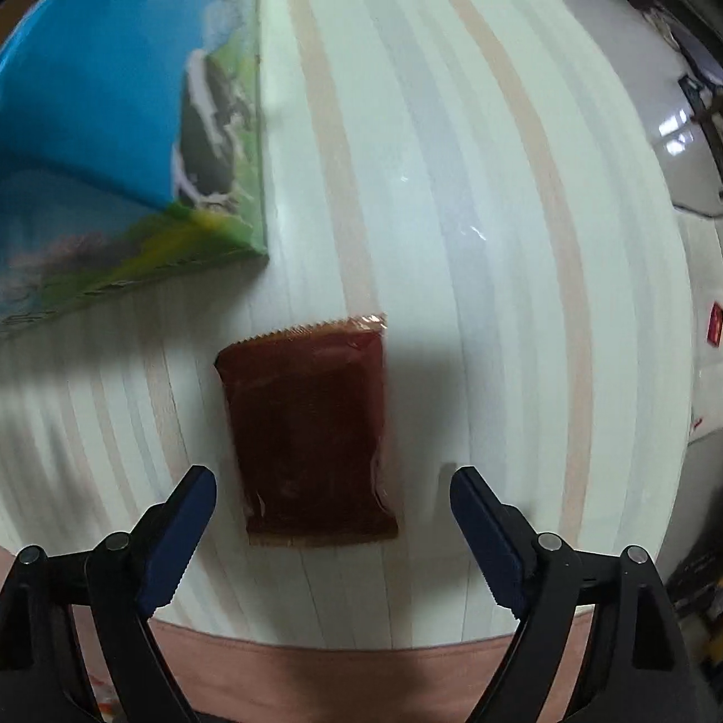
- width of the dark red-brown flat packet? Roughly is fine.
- about 56 mm
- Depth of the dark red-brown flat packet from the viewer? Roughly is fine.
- about 117 mm
